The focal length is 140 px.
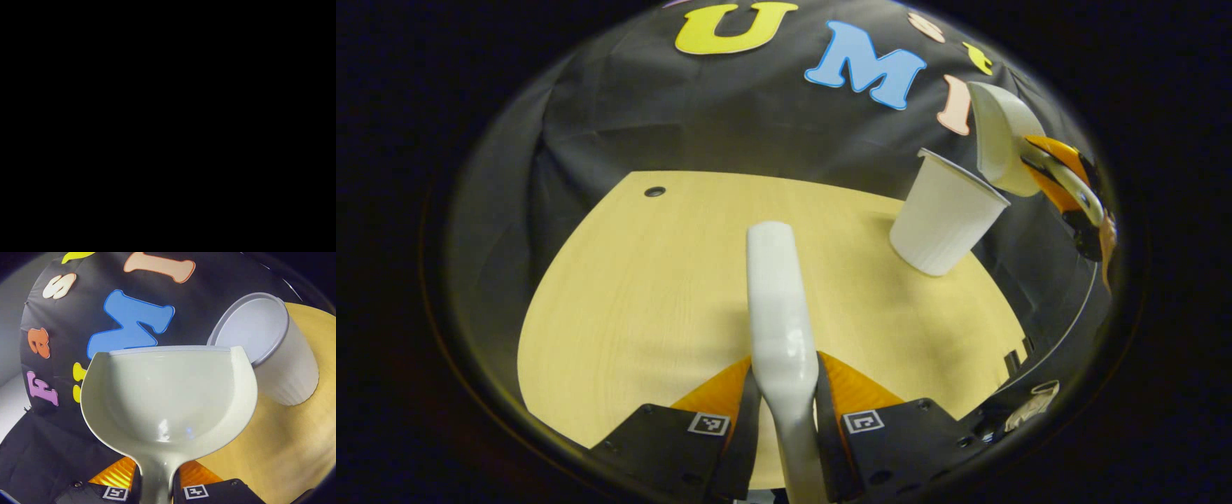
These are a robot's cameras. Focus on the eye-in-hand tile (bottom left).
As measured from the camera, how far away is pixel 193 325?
598 millimetres

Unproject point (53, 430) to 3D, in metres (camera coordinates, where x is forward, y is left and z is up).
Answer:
(0.722, 0.879, -0.438)

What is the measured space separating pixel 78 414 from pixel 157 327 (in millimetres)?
801

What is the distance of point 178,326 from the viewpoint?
602 mm

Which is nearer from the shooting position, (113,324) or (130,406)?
(130,406)

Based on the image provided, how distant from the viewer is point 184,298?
52.8cm

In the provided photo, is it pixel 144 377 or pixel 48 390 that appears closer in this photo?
pixel 144 377

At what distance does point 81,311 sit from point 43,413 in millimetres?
966

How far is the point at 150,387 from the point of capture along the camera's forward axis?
174 millimetres

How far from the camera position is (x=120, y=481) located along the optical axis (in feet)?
0.237

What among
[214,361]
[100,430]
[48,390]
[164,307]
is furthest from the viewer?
[48,390]

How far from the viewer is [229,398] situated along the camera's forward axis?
0.153 m

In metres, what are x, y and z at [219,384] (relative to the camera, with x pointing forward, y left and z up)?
(0.164, -0.064, -0.008)

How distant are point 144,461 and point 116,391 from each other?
107mm

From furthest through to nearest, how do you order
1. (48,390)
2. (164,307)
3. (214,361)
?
(48,390) → (164,307) → (214,361)

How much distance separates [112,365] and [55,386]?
897 mm

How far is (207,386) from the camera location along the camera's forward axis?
16.6 centimetres

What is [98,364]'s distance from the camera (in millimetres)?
185

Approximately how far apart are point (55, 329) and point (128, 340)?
46.8 centimetres

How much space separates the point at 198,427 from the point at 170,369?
87 mm

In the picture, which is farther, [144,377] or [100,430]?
[144,377]

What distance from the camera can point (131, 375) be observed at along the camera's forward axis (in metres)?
0.180

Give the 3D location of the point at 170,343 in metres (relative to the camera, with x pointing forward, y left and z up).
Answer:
(0.645, -0.017, 0.191)
